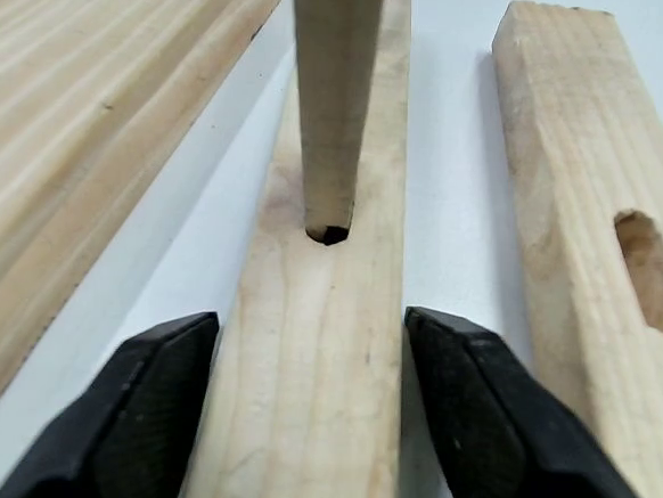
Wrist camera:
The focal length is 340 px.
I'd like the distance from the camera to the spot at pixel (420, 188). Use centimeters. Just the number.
13.6

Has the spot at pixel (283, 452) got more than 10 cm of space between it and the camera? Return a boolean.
False

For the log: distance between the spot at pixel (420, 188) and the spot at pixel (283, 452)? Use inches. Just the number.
4.1

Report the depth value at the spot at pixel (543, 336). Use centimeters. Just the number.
9.6

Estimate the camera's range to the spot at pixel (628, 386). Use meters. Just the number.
0.076

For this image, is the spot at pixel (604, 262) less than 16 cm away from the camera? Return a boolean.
True

